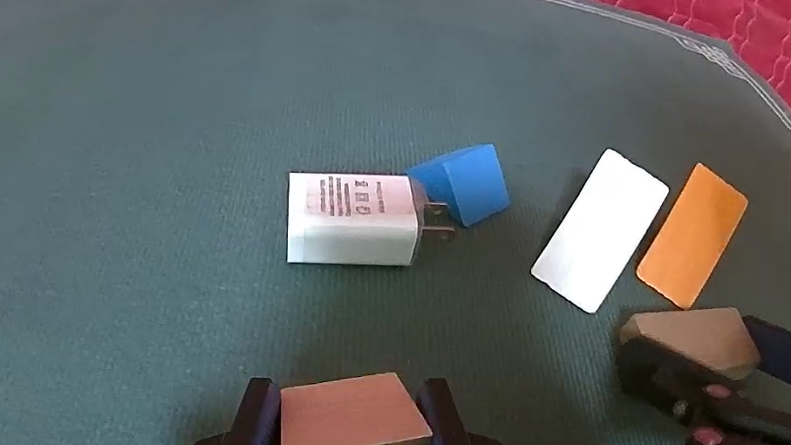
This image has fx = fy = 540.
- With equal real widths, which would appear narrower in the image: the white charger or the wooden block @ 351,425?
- the white charger
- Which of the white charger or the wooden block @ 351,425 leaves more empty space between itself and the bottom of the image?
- the white charger
